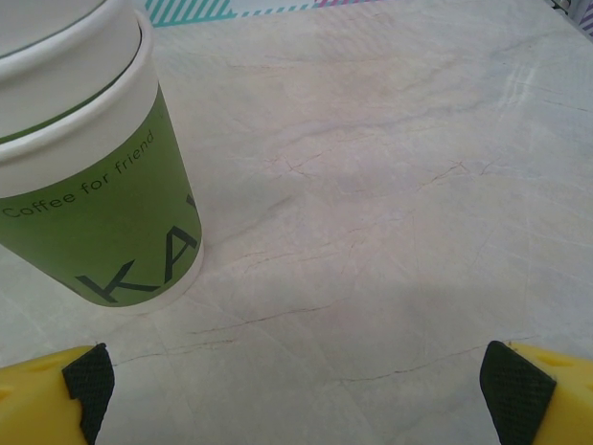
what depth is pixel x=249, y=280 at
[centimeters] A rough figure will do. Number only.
18
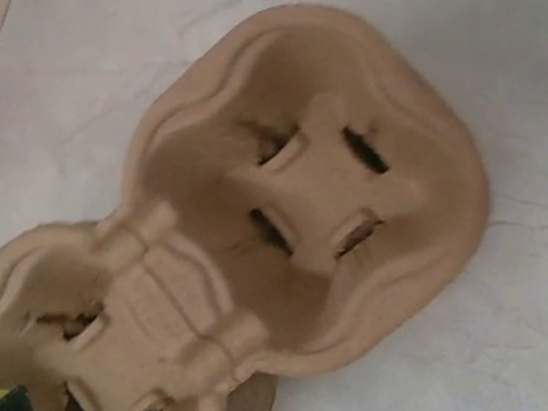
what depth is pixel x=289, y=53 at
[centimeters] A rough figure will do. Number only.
21
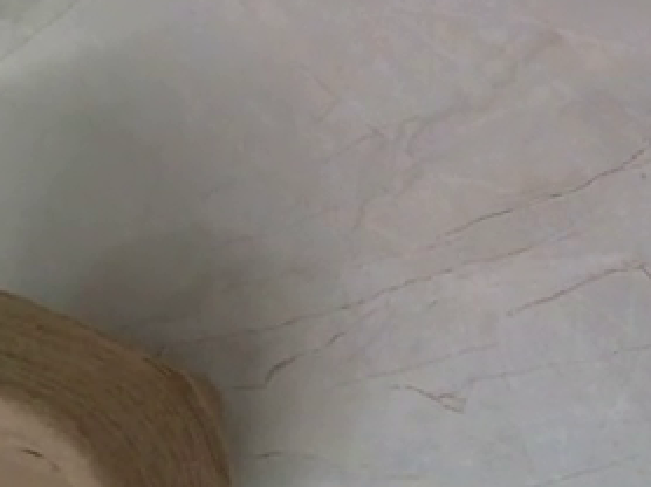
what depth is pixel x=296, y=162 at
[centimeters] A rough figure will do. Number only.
27
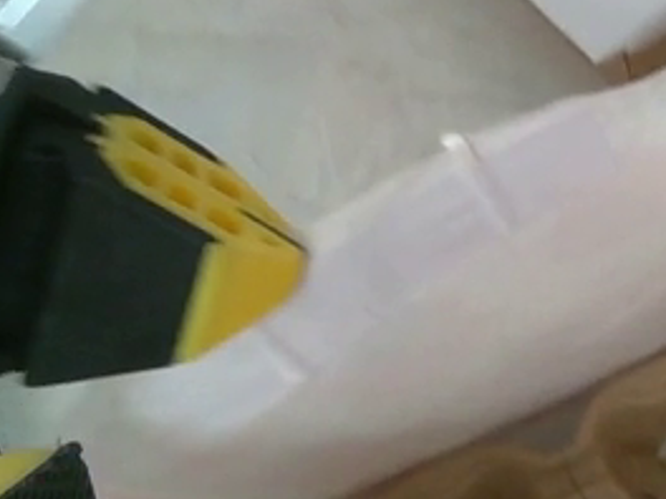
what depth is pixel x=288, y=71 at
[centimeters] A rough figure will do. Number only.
63
